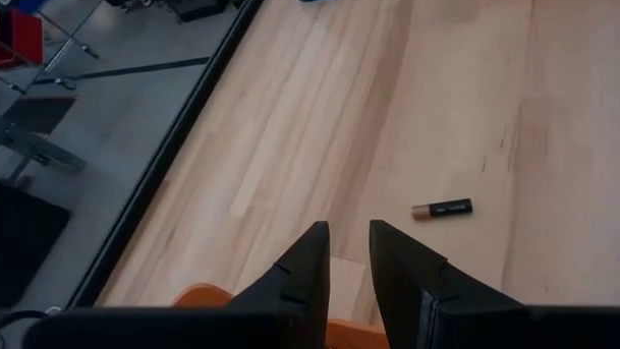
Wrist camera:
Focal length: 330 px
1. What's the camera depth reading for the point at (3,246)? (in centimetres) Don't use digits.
one hundred seventy-seven centimetres
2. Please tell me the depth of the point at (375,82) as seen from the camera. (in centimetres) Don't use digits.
thirty-five centimetres
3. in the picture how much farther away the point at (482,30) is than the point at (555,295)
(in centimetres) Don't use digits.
thirteen centimetres
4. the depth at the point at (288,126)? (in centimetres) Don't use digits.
thirty-seven centimetres
